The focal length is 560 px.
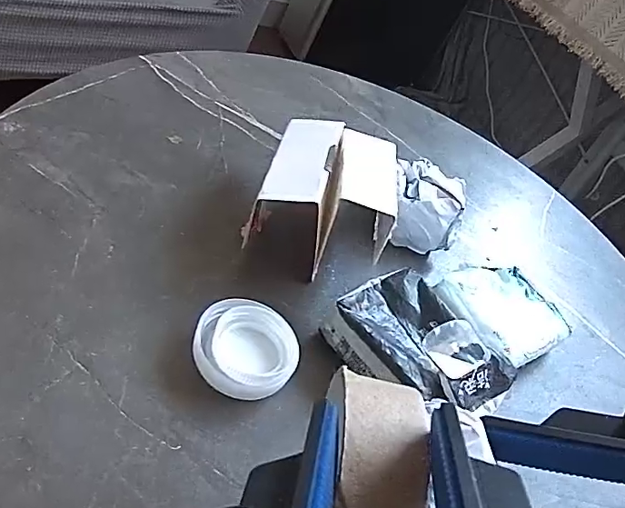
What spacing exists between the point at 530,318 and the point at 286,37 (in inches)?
61.83

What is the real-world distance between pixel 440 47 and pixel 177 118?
1.602 meters

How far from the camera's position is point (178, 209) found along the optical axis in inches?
10.03

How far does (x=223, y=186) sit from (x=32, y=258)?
106 mm

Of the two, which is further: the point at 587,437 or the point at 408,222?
the point at 408,222

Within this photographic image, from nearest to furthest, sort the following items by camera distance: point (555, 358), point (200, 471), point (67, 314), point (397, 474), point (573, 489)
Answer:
point (397, 474) → point (200, 471) → point (67, 314) → point (573, 489) → point (555, 358)

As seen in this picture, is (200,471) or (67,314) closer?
(200,471)

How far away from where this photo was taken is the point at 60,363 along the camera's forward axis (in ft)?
0.588

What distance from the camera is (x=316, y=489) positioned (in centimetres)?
8.8

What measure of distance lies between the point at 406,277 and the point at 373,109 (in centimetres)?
19.7

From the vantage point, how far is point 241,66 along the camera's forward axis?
37.3 cm

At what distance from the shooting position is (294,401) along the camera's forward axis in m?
0.206

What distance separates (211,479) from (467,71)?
1712mm

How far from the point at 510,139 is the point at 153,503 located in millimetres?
1566

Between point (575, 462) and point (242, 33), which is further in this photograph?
point (242, 33)

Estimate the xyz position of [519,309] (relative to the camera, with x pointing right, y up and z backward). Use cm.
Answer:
(10.1, -2.7, -26.1)

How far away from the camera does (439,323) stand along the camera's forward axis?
23.2cm

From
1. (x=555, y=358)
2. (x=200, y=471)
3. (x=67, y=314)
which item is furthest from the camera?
(x=555, y=358)

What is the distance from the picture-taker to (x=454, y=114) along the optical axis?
167.3 centimetres

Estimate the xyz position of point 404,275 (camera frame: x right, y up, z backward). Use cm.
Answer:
(4.1, -1.0, -24.8)

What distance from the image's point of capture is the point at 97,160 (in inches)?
10.07

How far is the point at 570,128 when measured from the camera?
3.907 feet

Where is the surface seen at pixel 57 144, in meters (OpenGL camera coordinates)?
(-0.126, 0.054, -0.251)
